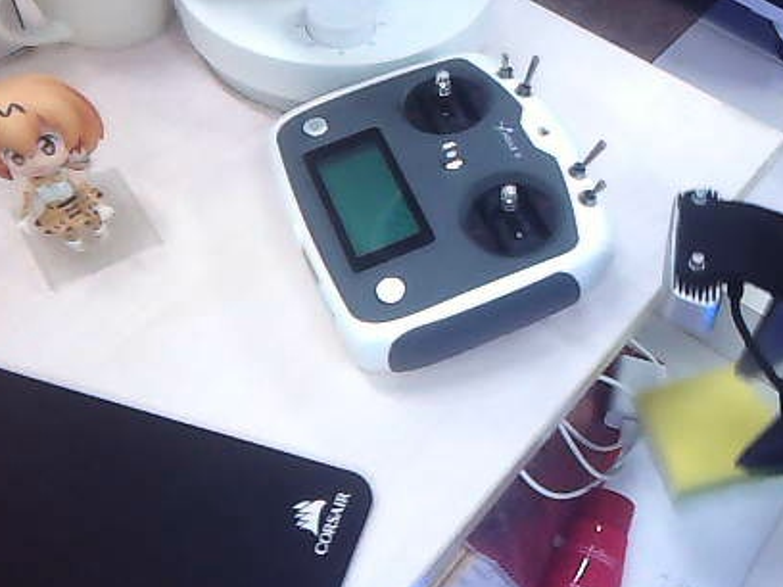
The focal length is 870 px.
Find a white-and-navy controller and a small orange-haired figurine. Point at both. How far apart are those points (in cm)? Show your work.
White-and-navy controller: at (444, 198), depth ~ 44.3 cm
Small orange-haired figurine: at (35, 131), depth ~ 40.7 cm
Gap across the image ~ 19.0 cm
Depth gap = 44.3 - 40.7 = 3.6 cm
Straight-line distance = sqrt(gap across the image**2 + depth gap**2) = sqrt(19.0**2 + 3.6**2) = 19.3 cm
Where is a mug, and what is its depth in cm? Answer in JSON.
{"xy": [108, 2], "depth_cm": 53.5}
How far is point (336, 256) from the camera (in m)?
0.429
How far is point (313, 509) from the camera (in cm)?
39.4
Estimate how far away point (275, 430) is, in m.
0.418
